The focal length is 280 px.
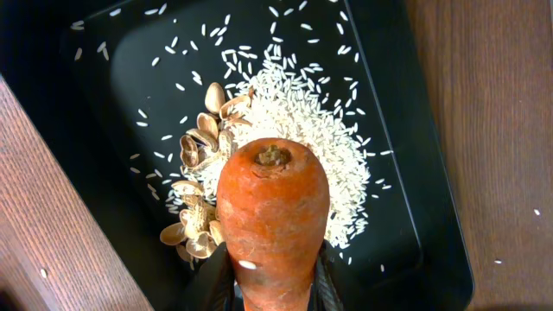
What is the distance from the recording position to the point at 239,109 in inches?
6.92

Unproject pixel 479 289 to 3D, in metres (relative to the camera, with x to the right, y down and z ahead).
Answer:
(0.171, 0.114, 0.236)

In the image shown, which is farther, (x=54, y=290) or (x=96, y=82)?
(x=54, y=290)

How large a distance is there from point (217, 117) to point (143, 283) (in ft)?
0.350

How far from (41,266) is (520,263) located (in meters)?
0.371

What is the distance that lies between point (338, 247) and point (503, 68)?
0.560 feet

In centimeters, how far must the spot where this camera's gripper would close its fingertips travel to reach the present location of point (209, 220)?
9.7

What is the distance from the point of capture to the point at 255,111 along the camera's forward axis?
177 mm

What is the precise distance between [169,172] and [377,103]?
0.144 meters

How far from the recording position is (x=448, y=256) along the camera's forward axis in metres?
0.189

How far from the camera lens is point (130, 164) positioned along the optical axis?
18.0 cm

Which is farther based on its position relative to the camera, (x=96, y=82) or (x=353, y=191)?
(x=353, y=191)

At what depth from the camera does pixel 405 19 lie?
0.467 feet

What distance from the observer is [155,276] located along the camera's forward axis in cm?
17.5

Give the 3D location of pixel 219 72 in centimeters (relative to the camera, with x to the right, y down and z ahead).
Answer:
(-3.5, -5.1, 17.1)

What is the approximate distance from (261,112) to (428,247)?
16.0 centimetres

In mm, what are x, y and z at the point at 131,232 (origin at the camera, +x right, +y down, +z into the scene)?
(-87, 46, 168)

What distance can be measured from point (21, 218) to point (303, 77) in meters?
0.208

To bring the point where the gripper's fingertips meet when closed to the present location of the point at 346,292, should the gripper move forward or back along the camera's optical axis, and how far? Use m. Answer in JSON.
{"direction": "back", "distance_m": 0.031}

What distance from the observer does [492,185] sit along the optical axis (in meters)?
0.213

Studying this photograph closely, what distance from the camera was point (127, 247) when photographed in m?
0.160

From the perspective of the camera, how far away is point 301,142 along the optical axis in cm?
18.2

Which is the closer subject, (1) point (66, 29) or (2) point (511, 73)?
(1) point (66, 29)

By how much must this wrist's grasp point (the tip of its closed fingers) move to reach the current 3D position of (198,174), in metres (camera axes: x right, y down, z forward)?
(-0.050, -0.022, 0.085)

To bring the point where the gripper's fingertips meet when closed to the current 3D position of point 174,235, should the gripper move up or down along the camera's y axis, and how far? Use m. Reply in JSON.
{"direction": "down", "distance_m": 0.020}
